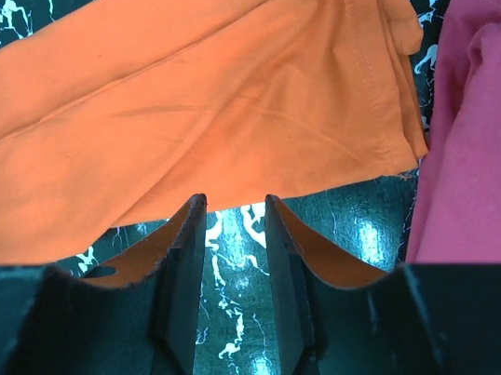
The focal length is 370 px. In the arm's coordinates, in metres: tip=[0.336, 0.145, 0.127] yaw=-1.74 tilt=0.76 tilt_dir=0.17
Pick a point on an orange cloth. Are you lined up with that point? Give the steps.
Orange cloth: at (240, 74)
Going straight down, the gripper lands at: (282, 159)
Offset right in the picture: about -0.025 m
Offset up in the picture: about 0.057 m
Picture right, in the arm's axes = (cos(yaw), sin(yaw)) = (cos(-1.74), sin(-1.74)) = (-0.168, -0.986)
Picture up, in the arm's axes = (-sin(yaw), cos(yaw)) = (0.986, -0.168)
Move = offset right * picture right + offset up * picture up = -0.025 * (-0.168, -0.986) + 0.057 * (0.986, -0.168) = (0.060, 0.015) m
New position = tip + move = (0.336, 0.145) + (0.060, 0.015) = (0.396, 0.160) m
Distance to move = sqrt(0.060^2 + 0.015^2) = 0.062 m
Lined up (within 0.02 m)? 0.062 >= 0.02, so no
